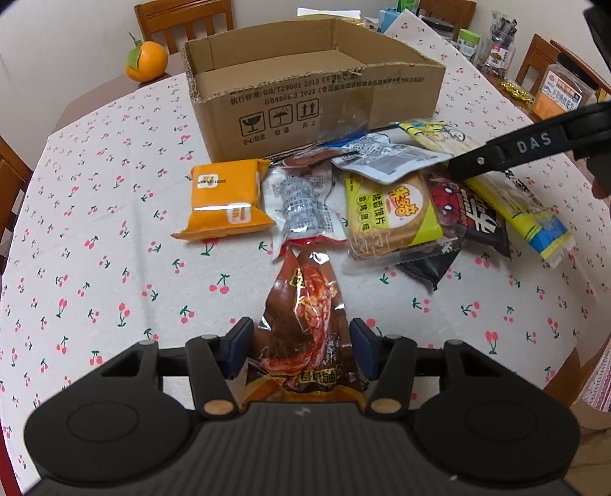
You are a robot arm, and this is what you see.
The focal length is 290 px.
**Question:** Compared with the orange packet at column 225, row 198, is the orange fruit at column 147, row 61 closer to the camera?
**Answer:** Nope

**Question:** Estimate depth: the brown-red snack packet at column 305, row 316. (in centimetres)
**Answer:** About 14 centimeters

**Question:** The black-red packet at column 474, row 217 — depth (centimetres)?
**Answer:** About 17 centimeters

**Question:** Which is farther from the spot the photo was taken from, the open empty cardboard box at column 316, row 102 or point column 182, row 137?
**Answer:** Point column 182, row 137

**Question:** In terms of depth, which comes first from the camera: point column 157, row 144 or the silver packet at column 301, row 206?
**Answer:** The silver packet at column 301, row 206

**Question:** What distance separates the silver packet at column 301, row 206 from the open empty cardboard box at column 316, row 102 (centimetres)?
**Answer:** About 10 centimeters

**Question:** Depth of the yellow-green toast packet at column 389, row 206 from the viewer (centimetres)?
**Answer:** About 17 centimeters

